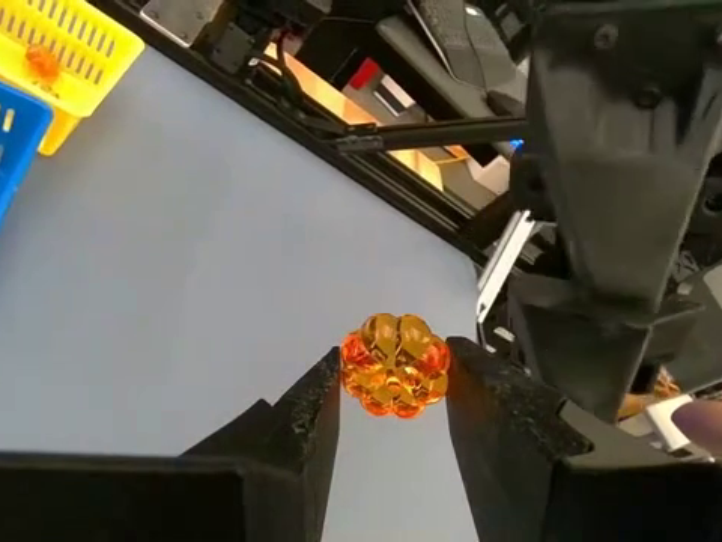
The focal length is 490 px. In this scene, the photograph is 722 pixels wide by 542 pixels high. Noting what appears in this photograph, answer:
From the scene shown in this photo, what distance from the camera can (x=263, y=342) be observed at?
0.346m

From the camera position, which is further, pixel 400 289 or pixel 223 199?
pixel 400 289

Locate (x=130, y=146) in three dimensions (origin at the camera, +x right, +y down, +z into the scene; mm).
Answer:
(-176, -94, 361)

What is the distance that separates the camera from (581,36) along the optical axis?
0.120m

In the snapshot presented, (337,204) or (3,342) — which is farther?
(337,204)

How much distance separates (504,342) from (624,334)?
60.1 centimetres

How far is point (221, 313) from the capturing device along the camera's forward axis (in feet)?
1.101

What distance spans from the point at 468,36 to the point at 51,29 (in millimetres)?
750

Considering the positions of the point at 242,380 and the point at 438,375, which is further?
the point at 242,380

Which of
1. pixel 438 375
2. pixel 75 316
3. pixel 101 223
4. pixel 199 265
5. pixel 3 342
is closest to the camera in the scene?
pixel 438 375

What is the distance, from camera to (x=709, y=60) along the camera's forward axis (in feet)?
0.375

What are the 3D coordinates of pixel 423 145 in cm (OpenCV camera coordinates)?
(6.6, -13.5, 53.1)

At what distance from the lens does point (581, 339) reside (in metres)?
0.148

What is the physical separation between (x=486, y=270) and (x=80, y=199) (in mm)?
431

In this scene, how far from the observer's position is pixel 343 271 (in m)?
0.452

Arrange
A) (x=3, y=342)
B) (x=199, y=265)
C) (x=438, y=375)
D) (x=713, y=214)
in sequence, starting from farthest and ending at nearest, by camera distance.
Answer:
(x=199, y=265) > (x=3, y=342) > (x=713, y=214) > (x=438, y=375)

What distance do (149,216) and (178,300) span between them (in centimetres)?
6.9

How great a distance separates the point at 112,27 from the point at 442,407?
1.325 feet

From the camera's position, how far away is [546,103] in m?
0.121

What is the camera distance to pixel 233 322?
0.339 m

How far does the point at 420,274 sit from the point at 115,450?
36.3 centimetres

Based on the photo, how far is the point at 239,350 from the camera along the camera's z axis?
33.0 centimetres

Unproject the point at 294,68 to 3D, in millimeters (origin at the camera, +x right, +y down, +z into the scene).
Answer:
(-84, -252, 604)
